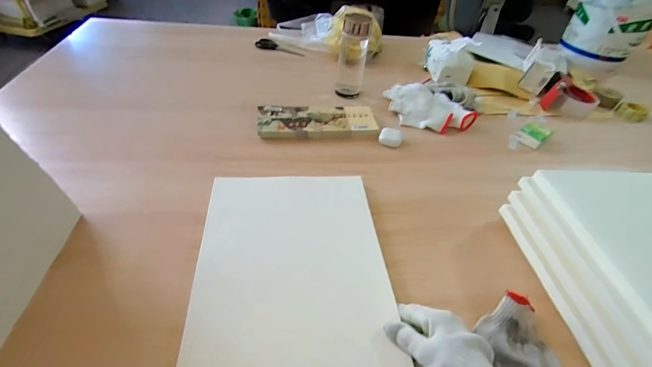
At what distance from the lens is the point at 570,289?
41.9cm

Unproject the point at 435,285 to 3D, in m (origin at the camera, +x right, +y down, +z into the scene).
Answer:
(0.160, 0.148, 0.464)

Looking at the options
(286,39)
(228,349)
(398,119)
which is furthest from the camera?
(286,39)

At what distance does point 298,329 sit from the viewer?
1.316 feet

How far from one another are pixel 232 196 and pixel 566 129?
3.035ft

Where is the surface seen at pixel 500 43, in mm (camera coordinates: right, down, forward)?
(630, -506, 1147)

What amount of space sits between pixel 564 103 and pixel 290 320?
2.962 feet

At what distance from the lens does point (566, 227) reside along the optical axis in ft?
1.43

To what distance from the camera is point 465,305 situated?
0.44 meters

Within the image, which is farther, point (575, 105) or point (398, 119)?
point (575, 105)

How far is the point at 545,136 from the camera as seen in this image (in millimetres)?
723

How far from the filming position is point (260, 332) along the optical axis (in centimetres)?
39.3

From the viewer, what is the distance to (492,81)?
0.90 metres

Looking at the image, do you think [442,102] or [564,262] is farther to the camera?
[442,102]

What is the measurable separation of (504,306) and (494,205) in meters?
0.22

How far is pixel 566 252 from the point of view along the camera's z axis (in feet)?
1.41

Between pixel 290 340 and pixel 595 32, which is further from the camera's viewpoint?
pixel 595 32

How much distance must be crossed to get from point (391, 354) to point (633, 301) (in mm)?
275

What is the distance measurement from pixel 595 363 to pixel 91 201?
28.72 inches

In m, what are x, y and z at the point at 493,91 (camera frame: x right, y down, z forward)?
(0.478, -0.263, 0.906)

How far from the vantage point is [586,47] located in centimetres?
107.7

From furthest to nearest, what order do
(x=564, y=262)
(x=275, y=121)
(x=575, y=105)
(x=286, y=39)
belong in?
(x=286, y=39) → (x=575, y=105) → (x=275, y=121) → (x=564, y=262)

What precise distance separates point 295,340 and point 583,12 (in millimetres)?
1339
